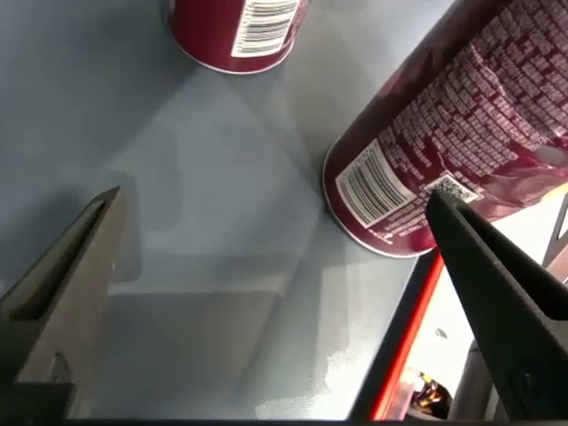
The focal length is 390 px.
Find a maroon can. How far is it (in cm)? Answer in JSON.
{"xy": [233, 33], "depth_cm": 15.3}
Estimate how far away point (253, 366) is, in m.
0.135
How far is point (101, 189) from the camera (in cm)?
14.5
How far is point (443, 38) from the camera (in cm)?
10.1
